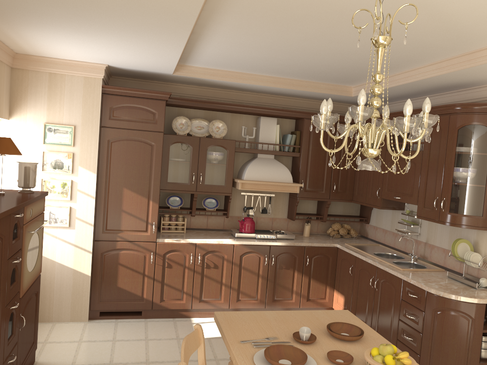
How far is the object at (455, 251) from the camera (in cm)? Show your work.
Opposite edges: (460, 238), (459, 260)
Physical size: about 18.9 cm
Size in pixels = sqrt((460 - 459)^2 + (260 - 238)^2) = 22 px
Focal length: about 420 px
Distance = focal length * physical size / size in pixels = 420 * 18.9 / 22 = 360.8 cm
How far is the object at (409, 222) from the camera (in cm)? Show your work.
Opposite edges: (400, 219), (417, 225)
Physical size: about 18.5 cm
Size in pixels = sqrt((417 - 400)^2 + (225 - 219)^2) = 18 px
Distance = focal length * physical size / size in pixels = 420 * 18.5 / 18 = 431.7 cm
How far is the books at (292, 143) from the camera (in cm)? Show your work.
Opposite edges: (294, 134), (290, 152)
Physical size: about 21.8 cm
Size in pixels = sqrt((294 - 290)^2 + (152 - 134)^2) = 18 px
Distance = focal length * physical size / size in pixels = 420 * 21.8 / 18 = 508.7 cm
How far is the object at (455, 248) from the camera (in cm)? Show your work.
Opposite edges: (460, 238), (459, 260)
Physical size: about 19.0 cm
Size in pixels = sqrt((460 - 459)^2 + (260 - 238)^2) = 22 px
Distance = focal length * physical size / size in pixels = 420 * 19.0 / 22 = 362.7 cm
